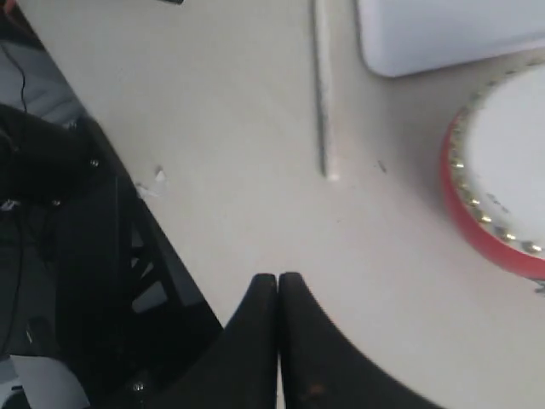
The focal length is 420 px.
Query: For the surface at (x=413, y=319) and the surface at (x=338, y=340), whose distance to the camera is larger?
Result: surface at (x=413, y=319)
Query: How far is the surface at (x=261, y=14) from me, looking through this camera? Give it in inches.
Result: 19.2
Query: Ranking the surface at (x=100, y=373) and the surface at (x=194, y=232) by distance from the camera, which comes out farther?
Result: surface at (x=100, y=373)
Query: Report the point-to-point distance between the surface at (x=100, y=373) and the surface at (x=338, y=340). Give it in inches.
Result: 21.3
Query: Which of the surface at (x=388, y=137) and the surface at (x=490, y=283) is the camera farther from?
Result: surface at (x=388, y=137)
